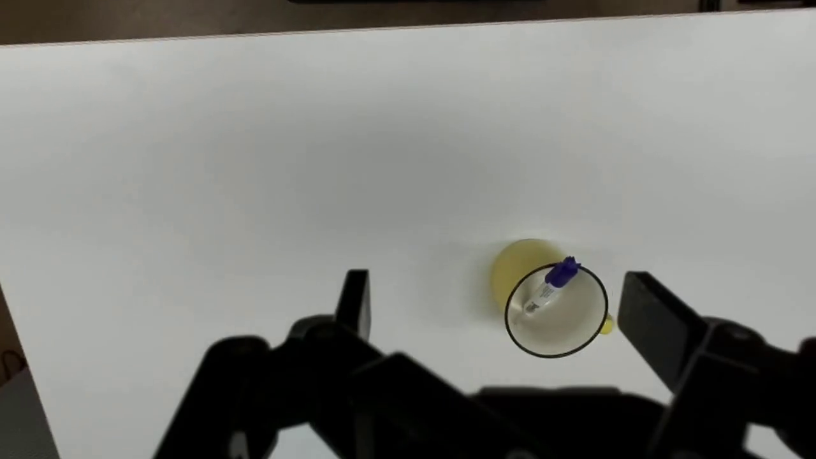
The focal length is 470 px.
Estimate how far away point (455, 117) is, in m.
0.454
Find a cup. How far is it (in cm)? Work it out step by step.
Pixel: (553, 332)
Opposite edges: (526, 239), (574, 352)
Size in the image = sqrt((574 - 526)**2 + (352 - 239)**2) = 123 px
Actual size ~ 12.1 cm
Distance from the camera = focal length * actual size / size in the image = 470 * 12.1 / 123 = 46.2 cm
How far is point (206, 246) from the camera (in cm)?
47.9
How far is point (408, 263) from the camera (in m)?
0.498
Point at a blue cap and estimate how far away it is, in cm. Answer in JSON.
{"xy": [562, 273], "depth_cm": 39.7}
